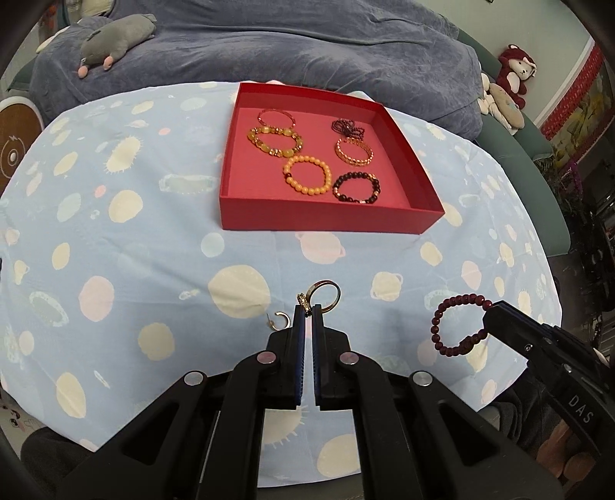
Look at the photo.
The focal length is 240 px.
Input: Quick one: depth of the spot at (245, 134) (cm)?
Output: 29.0cm
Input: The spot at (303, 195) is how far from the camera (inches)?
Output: 10.3in
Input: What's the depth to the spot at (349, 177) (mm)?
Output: 292mm
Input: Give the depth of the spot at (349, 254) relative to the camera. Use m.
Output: 0.241m
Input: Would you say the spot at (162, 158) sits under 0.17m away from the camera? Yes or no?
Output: no
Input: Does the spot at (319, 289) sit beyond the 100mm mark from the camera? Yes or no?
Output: yes
